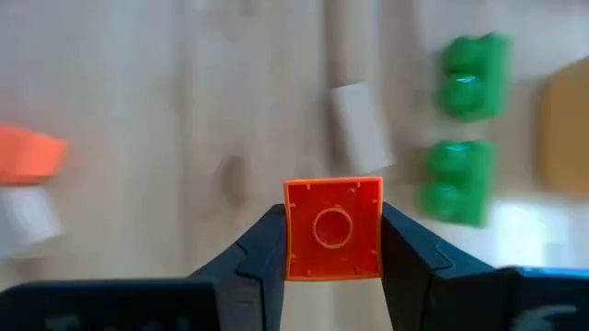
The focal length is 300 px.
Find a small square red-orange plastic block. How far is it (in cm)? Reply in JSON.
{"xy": [333, 226], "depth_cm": 9.2}
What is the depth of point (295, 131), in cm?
20.6
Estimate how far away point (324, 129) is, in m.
0.21
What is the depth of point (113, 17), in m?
0.17
